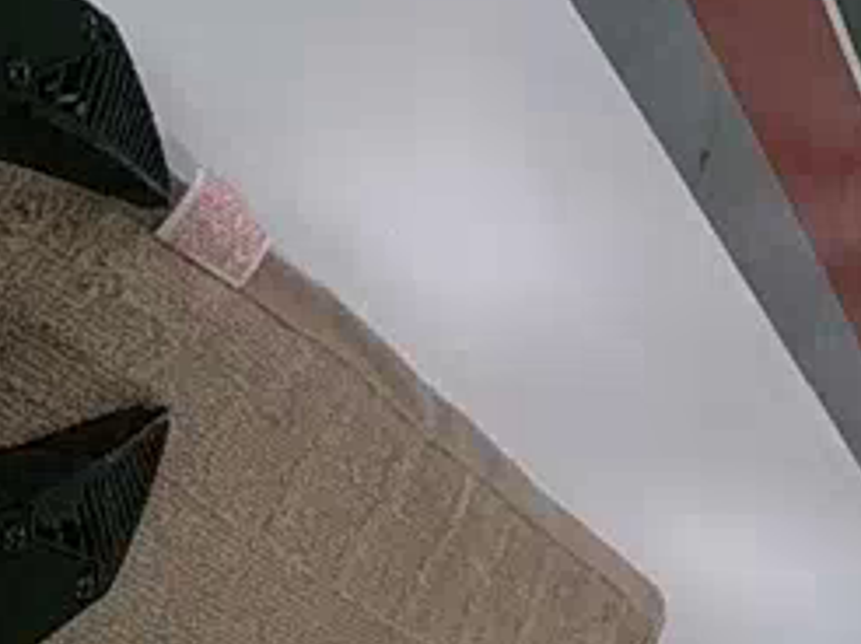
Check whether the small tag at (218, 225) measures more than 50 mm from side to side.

No.

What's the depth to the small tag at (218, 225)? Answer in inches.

8.0 in.

